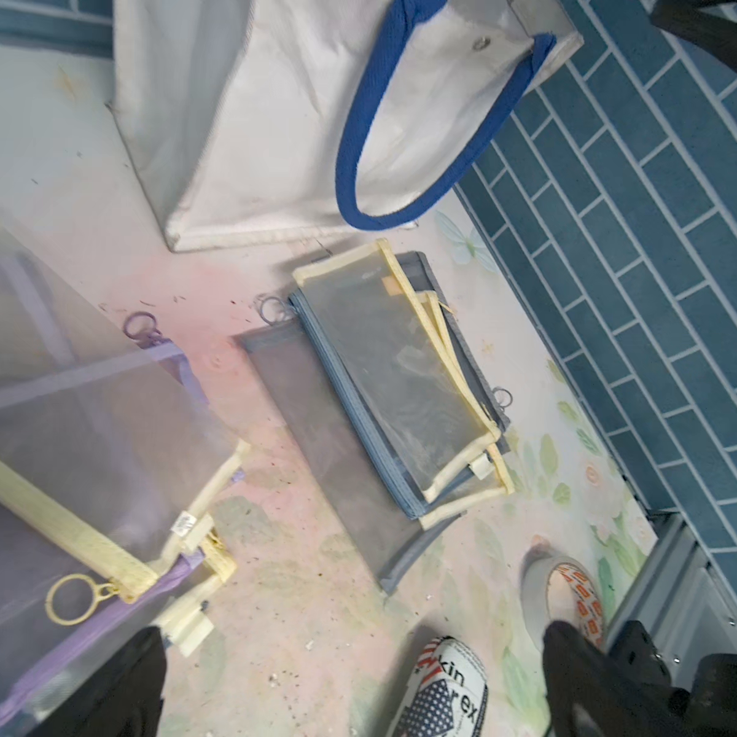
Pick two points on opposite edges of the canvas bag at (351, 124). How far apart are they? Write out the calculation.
True size ≈ 33.8 cm
Endpoints: (118, 124), (500, 124)
Size in the image = 500 - 118 = 382 px
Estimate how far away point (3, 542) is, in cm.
22.4
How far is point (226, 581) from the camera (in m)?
0.287
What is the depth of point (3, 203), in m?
0.303
